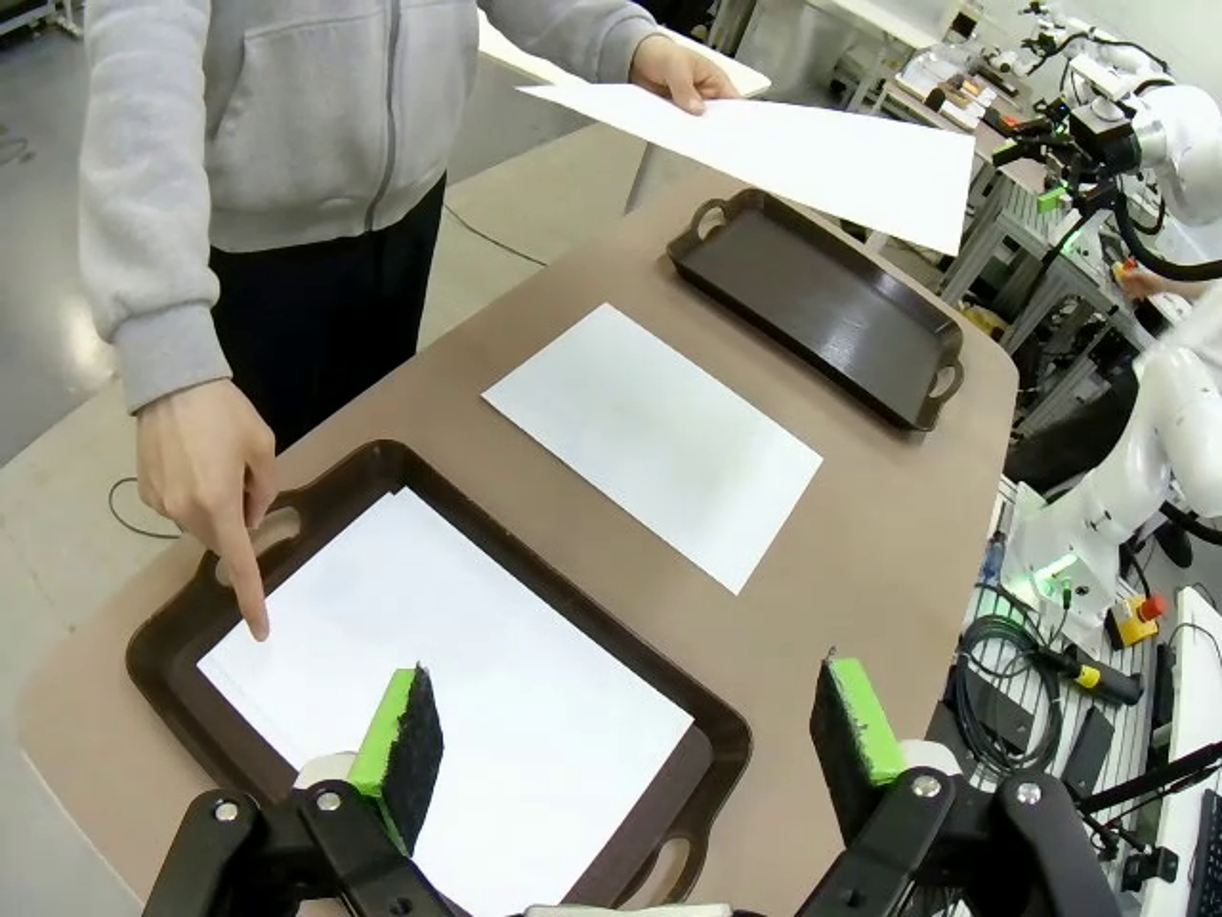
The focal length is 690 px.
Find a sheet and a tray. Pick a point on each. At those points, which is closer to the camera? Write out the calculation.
Sheet: pixel (680, 449), depth ≈ 66.3 cm
Tray: pixel (799, 285), depth ≈ 88.2 cm
Compare the depths: 66.3 < 88.2
Closer to the camera: sheet
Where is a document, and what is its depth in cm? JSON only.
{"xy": [558, 736], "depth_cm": 46.9}
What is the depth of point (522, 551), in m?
0.526
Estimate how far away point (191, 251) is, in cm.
34.6
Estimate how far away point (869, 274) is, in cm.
93.8
